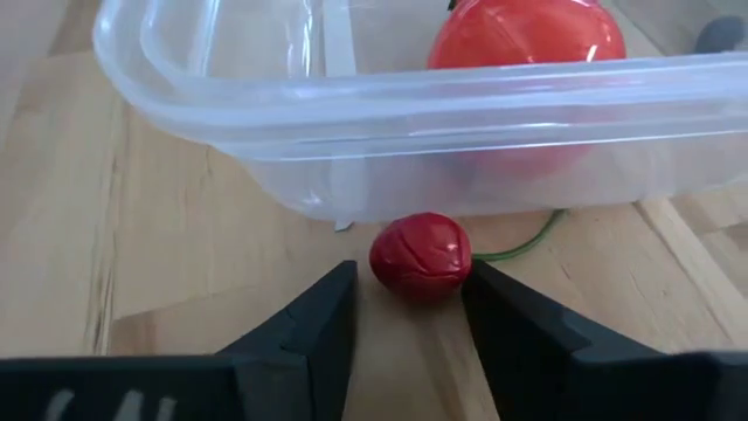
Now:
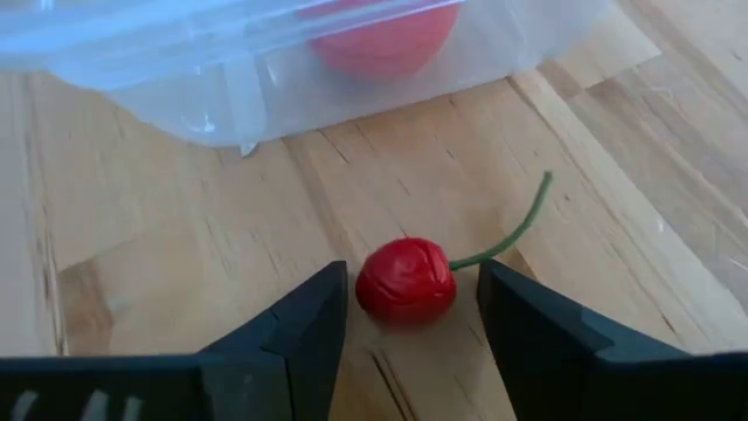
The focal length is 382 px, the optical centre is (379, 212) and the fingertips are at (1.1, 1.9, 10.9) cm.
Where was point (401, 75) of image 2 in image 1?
[517, 181]
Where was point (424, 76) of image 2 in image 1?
[543, 188]
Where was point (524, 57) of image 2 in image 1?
[657, 187]
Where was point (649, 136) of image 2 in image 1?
out of view
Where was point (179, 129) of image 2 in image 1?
[289, 198]
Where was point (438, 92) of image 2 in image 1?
[556, 205]
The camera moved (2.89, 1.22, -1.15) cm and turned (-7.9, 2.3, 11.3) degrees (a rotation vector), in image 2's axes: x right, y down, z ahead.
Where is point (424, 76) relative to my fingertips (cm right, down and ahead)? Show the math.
Same point in image 1: (543, 188)
Lens distortion: small
With the camera's turn undone = (543, 188) rotated by (7.9, -2.3, -11.3) degrees = (516, 105)
Disparity in x = 516 - 424 = 92 px
Pixels from centre = 516 - 379 = 137 px
Depth = (focal length * move right - pixels from centre * move ahead) / disparity = (382 * 2.89 - 137 * (-1.15)) / 92 = (1103.98 - (-157.55)) / 92 = 1261.53 / 92 = 13.7 cm
Right of the camera = (x - centre x) * depth / focal length = (424 - 379) * 13.7 / 382 = 1.6 cm
Down from the camera = (y - centre y) * depth / focal length = (76 - 212) * 13.7 / 382 = -4.9 cm
From the fingertips = (right, down, depth) - fingertips = (1.6, -4.9, 13.7) - (1.1, 1.9, 10.9) = (0.5, -6.8, 2.8) cm
Between the fingers? no
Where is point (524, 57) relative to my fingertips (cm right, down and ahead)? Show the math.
Same point in image 1: (657, 187)
Lens distortion: small
With the camera's turn undone = (657, 187) rotated by (7.9, -2.3, -11.3) degrees = (626, 82)
Disparity in x = 626 - 524 = 102 px
Pixels from centre = 626 - 379 = 247 px
Depth = (focal length * move right - pixels from centre * move ahead) / disparity = (382 * 2.89 - 247 * (-1.15)) / 102 = (1103.98 - (-284.05)) / 102 = 1388.03 / 102 = 13.6 cm
Right of the camera = (x - centre x) * depth / focal length = (524 - 379) * 13.6 / 382 = 5.2 cm
Down from the camera = (y - centre y) * depth / focal length = (57 - 212) * 13.6 / 382 = -5.5 cm
From the fingertips = (right, down, depth) - fingertips = (5.2, -5.5, 13.6) - (1.1, 1.9, 10.9) = (4.1, -7.4, 2.7) cm
Between the fingers? no
